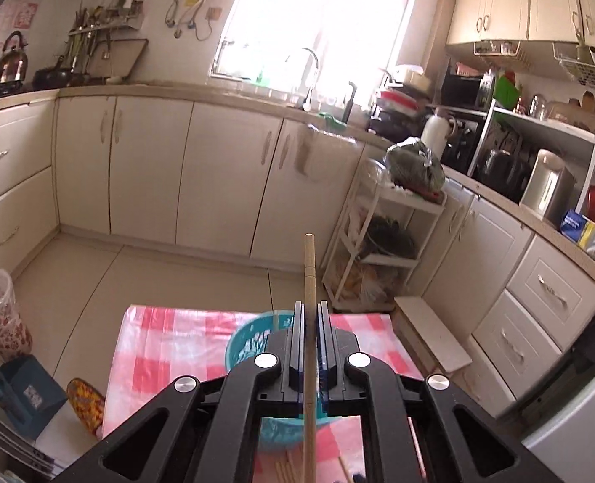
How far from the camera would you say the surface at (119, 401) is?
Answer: 22.7 cm
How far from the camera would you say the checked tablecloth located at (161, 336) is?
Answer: 34.8 cm
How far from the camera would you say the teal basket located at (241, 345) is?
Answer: 23.9 cm
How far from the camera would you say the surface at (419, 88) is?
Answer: 118.7 cm
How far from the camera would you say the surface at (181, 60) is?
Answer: 113.0 cm
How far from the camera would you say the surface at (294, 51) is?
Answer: 127.1 cm
